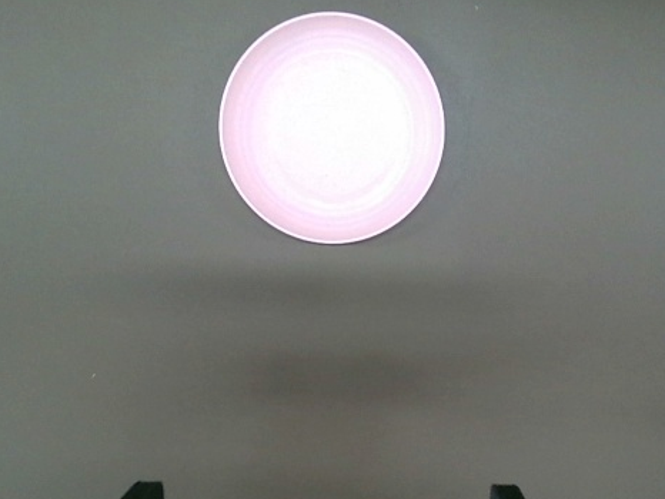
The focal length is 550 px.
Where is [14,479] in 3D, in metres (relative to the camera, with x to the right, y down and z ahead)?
(-0.323, 0.235, 0.563)

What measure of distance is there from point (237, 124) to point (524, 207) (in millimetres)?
275

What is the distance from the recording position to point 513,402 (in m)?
0.538

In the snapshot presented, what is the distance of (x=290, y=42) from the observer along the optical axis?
496mm

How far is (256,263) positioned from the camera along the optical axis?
532 millimetres

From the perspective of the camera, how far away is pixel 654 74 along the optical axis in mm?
502

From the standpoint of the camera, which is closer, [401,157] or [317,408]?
[401,157]

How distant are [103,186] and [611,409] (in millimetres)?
543

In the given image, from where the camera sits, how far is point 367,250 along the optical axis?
527 millimetres

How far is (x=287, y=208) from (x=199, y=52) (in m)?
0.160

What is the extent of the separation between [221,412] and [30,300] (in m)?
0.212

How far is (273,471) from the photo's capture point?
1.815ft

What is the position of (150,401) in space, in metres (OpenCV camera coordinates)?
(-0.180, 0.151, 0.550)

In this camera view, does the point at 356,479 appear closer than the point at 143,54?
No

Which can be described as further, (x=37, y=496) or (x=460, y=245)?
(x=37, y=496)

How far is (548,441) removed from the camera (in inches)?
21.28

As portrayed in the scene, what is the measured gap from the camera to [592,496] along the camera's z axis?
545 millimetres

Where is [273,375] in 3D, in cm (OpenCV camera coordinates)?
(-5.8, 12.5, 54.3)

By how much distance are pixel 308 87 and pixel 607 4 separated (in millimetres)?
279

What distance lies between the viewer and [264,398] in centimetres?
54.6

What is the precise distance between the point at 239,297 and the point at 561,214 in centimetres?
31.8
